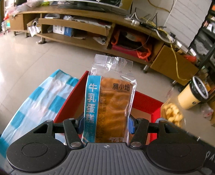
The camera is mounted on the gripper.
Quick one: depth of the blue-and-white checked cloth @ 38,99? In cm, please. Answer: 26.9 cm
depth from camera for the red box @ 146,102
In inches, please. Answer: 12.6 in
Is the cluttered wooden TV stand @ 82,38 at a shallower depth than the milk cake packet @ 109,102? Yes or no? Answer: no
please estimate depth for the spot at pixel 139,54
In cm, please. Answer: 77.5 cm
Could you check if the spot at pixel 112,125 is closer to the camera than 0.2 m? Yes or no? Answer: yes
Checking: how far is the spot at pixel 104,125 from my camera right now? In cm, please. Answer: 12.3 cm
